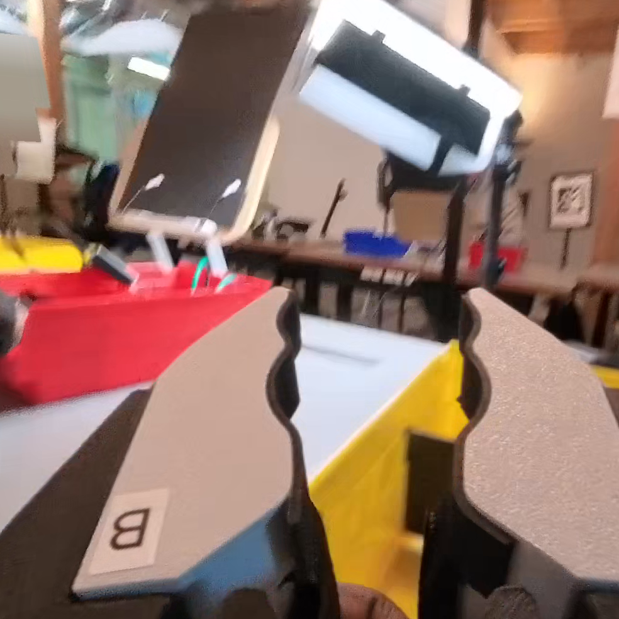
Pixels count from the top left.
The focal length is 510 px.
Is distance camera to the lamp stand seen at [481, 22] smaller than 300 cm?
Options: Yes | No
Yes
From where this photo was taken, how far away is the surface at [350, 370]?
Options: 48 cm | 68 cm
68 cm
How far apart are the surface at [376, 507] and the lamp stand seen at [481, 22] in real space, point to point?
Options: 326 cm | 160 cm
160 cm
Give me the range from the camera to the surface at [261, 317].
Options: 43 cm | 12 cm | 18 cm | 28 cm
12 cm
